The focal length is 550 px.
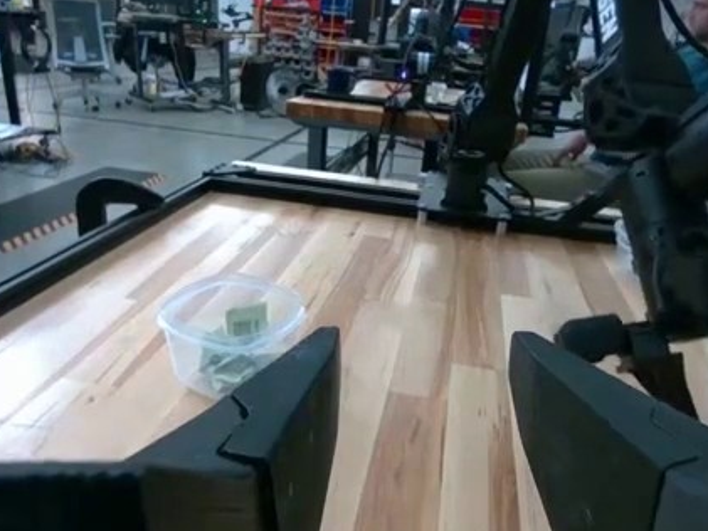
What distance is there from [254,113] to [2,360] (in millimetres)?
4533

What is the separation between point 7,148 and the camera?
3710 millimetres

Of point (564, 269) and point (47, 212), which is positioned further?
point (47, 212)

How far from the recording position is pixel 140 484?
38 millimetres

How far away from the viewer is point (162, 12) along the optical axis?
4.54 meters

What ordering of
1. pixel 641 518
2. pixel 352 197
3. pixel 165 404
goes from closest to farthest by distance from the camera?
pixel 641 518
pixel 165 404
pixel 352 197

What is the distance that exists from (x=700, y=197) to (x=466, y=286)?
27.7 centimetres

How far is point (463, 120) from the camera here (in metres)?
0.68

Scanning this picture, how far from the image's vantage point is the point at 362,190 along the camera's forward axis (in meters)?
0.81

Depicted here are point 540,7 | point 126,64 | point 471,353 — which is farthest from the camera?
point 126,64

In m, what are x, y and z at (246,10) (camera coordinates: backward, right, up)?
(-4.449, -0.865, 2.065)

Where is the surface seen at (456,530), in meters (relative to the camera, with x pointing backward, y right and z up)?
(-0.284, 0.055, -0.140)

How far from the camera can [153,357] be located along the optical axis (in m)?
0.42

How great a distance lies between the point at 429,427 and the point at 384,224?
0.40 metres

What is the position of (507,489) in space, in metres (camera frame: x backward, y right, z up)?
(-0.312, 0.090, -0.131)

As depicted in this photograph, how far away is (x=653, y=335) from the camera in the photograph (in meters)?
0.33

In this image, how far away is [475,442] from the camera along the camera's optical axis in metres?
0.35

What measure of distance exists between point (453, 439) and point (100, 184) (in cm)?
52.0

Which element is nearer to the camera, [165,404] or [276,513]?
[276,513]

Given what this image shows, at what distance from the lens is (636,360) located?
33.3cm

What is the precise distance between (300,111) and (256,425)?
4.569 feet

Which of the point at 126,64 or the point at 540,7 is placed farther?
the point at 126,64
